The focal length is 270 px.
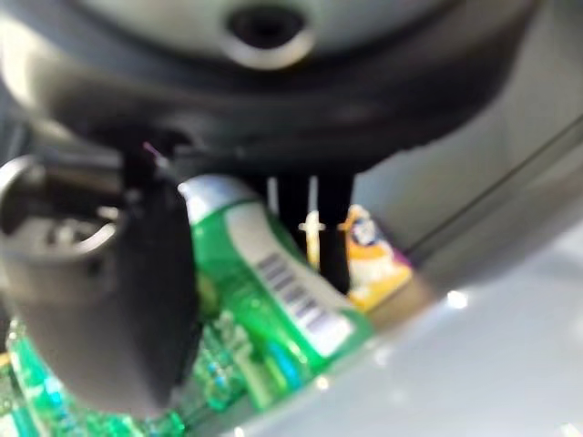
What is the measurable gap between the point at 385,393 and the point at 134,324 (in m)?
0.068

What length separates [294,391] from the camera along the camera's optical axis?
0.221 feet

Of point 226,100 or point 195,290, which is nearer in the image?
point 226,100

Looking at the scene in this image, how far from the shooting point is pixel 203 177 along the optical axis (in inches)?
3.41

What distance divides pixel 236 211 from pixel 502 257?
9.4 cm

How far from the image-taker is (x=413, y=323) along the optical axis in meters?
0.082

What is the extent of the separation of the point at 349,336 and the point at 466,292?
0.140ft

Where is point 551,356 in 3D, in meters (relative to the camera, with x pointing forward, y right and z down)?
(0.069, 0.067, 0.033)

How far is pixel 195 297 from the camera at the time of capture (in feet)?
0.237

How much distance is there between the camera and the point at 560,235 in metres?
0.083

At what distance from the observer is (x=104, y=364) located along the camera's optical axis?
0.057m

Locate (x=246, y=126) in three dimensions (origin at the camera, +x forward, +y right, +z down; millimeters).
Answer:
(56, -9, -21)

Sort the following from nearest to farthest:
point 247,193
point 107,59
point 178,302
point 107,59 < point 178,302 < point 247,193

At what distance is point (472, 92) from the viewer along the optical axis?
56 mm

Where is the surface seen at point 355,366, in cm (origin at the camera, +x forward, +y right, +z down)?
(7.3, 1.7, 3.7)

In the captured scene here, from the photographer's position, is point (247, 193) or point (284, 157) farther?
point (247, 193)

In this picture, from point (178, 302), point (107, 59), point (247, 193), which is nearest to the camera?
point (107, 59)

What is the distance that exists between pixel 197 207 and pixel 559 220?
0.400 feet

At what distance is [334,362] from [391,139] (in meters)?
0.055

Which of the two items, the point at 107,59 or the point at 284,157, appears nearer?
the point at 107,59

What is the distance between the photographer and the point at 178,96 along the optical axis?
0.050 m

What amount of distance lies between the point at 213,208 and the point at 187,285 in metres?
0.025

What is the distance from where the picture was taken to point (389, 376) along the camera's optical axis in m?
0.078
